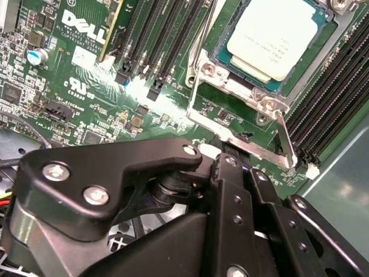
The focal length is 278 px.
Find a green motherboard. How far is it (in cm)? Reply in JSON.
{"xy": [62, 91], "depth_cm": 18.4}
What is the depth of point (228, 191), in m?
0.095
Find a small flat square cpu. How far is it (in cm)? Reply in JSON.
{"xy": [277, 34], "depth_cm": 16.1}
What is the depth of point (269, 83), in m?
0.178
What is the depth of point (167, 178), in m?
0.107
